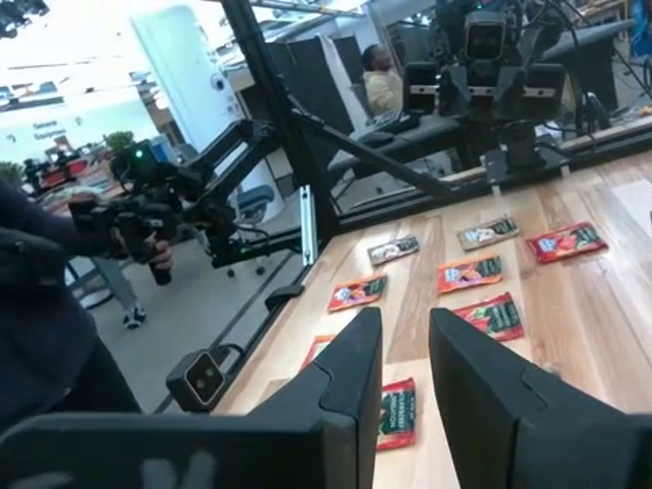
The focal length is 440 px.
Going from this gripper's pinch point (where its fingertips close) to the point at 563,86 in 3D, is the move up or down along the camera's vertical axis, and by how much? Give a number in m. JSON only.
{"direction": "up", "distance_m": 0.206}

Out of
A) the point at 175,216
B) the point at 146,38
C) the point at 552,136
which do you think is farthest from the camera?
the point at 146,38

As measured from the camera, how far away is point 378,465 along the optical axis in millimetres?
314

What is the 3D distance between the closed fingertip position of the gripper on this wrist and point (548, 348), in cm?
29.5

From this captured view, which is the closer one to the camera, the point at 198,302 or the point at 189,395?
the point at 189,395

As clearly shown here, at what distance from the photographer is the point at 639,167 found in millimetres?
581

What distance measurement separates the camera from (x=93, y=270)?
152.06 inches

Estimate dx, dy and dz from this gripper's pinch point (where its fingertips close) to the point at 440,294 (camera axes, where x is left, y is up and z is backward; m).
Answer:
(-0.111, -0.037, -0.383)

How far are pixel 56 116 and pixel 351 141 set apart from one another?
14.126 feet

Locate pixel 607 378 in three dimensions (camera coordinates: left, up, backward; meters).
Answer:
(-0.200, -0.095, -0.295)

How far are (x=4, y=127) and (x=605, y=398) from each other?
4.863 m

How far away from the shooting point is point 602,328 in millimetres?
340

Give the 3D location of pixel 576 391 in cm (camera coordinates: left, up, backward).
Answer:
(-3.7, -2.2, -6.2)

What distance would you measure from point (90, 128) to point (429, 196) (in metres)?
4.318

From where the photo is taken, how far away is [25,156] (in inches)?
161.68

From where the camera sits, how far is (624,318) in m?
0.339

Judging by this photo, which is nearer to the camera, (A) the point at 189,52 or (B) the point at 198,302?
(B) the point at 198,302

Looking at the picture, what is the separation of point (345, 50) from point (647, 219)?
4274mm

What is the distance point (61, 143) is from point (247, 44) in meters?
4.176

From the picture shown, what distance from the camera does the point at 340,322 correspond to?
0.526 m

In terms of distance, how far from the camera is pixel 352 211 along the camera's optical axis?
0.873 m

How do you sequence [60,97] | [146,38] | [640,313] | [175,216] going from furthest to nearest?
[60,97] > [146,38] > [175,216] > [640,313]

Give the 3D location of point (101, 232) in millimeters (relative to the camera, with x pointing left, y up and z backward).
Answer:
(372, 19, -767)

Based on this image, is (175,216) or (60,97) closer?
(175,216)

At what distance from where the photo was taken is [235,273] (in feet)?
12.472

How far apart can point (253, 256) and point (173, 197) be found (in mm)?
192

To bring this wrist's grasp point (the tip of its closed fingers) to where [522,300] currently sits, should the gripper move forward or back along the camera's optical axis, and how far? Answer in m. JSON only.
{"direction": "forward", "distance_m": 0.311}
